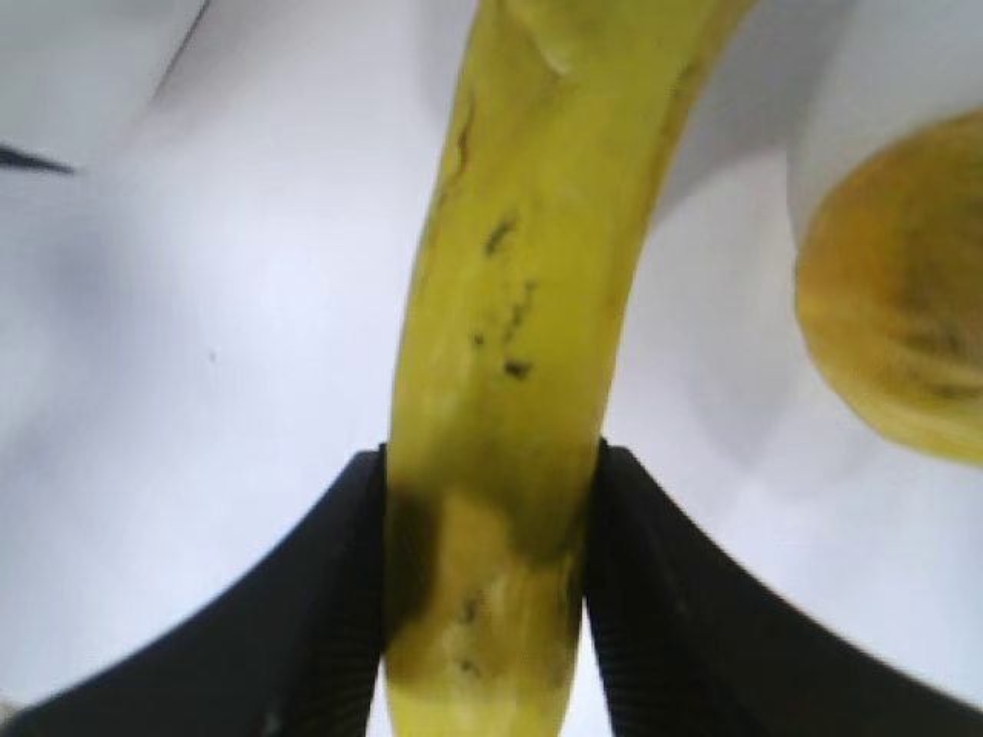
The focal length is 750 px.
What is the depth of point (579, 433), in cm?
10.0
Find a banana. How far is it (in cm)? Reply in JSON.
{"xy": [575, 95], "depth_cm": 9.0}
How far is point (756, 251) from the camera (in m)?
0.164
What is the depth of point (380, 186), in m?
0.171
